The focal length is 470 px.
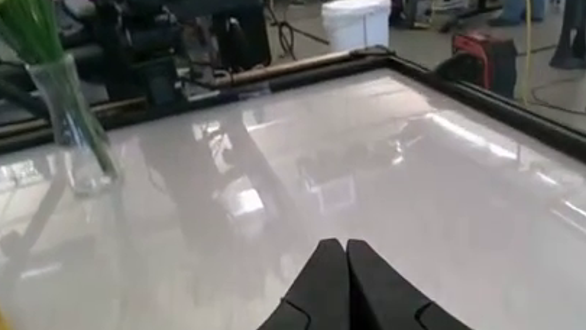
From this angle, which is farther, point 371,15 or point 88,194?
point 371,15

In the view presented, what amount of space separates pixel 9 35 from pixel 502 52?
2681 millimetres

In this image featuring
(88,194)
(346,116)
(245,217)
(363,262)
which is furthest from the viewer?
(346,116)

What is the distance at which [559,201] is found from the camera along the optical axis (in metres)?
0.40

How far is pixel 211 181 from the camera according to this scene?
20.72 inches

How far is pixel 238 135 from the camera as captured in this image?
2.098 ft

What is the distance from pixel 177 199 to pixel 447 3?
4.47 metres

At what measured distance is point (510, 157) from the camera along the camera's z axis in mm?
487

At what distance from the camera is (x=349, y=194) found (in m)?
0.46

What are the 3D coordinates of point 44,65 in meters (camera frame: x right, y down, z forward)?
(-0.250, -0.099, 0.476)

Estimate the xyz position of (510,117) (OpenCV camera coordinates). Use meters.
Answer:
(0.256, -0.055, 0.551)

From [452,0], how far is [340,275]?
4.84m

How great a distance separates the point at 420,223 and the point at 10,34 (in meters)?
0.41

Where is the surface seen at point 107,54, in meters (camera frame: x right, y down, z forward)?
(-0.286, -0.170, 0.732)

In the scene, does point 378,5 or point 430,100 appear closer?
point 430,100

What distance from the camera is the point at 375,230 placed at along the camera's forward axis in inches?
15.77

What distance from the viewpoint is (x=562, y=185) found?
42.4 centimetres

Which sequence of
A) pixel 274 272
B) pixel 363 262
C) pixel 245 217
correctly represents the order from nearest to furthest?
pixel 363 262, pixel 274 272, pixel 245 217

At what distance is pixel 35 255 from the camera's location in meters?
0.44

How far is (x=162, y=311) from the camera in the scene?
1.129 feet

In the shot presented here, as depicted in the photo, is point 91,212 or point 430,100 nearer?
point 91,212

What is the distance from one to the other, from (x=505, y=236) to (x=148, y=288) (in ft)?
0.95

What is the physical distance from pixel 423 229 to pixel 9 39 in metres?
0.42
